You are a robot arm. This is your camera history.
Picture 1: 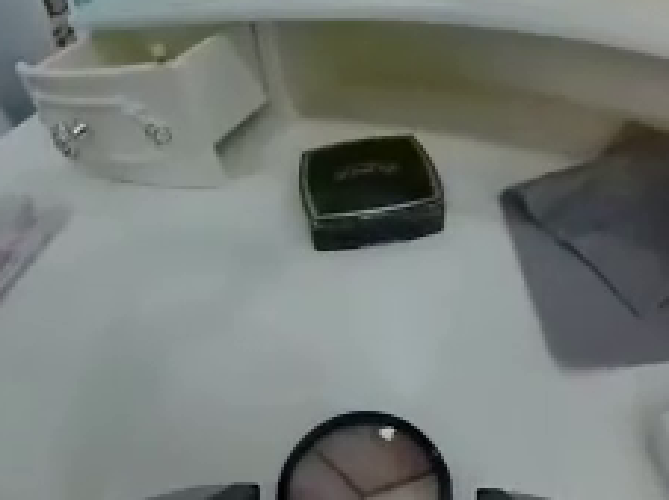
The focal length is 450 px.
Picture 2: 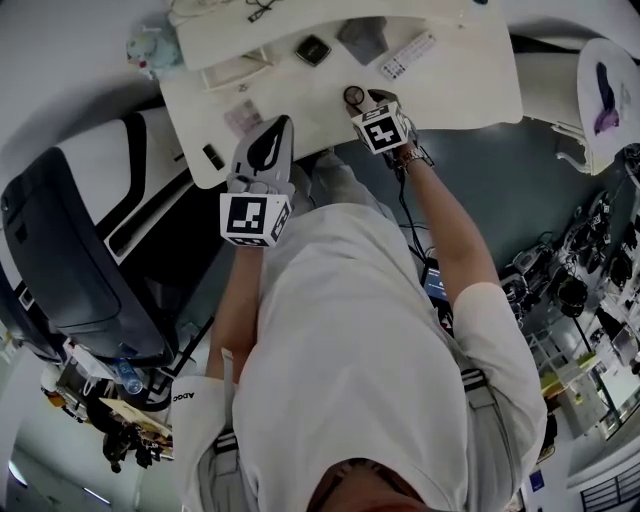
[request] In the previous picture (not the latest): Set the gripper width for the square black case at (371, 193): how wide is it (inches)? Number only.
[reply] 2.5
